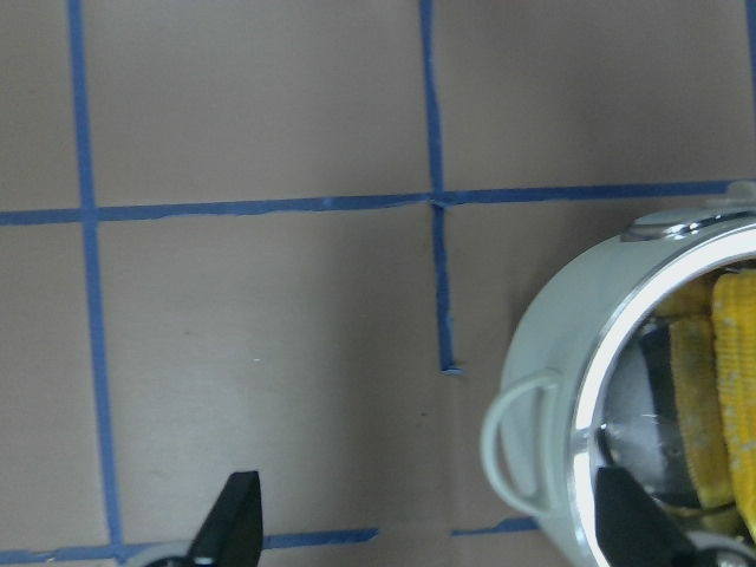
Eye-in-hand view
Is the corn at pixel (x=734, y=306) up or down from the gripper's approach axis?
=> Up.
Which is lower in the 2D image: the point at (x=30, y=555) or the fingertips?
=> The point at (x=30, y=555).
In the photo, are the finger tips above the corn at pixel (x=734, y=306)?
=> No.
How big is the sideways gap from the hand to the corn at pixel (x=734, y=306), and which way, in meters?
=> Right: 0.191 m.
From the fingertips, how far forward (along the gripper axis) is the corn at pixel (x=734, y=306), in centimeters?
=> 16.3 cm.
